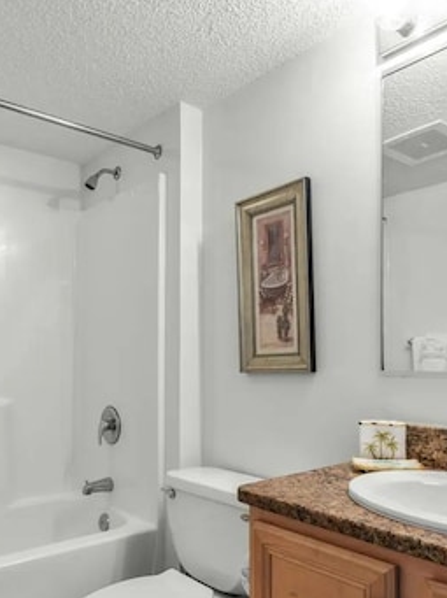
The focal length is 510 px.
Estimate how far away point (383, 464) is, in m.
1.34
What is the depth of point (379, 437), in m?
1.40
